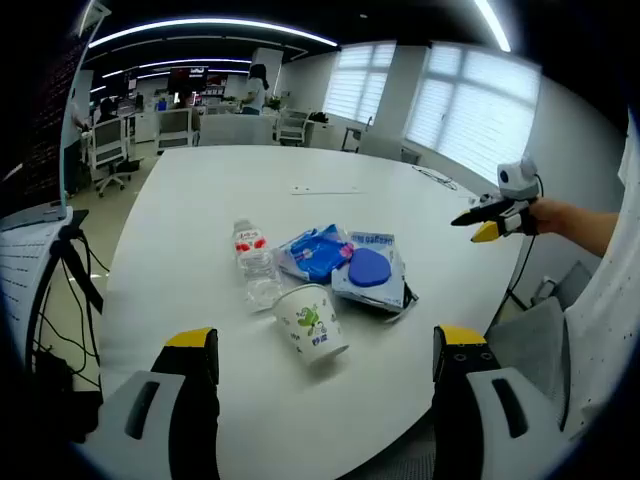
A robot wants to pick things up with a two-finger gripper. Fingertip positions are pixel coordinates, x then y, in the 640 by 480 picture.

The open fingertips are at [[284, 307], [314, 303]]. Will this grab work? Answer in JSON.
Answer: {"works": false, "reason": "too_narrow"}

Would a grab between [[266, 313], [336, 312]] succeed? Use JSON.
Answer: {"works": true}

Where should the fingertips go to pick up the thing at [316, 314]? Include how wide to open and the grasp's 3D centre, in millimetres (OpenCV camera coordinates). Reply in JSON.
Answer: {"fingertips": [[279, 338], [340, 320]], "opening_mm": 79, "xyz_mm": [-16, 106, 227]}

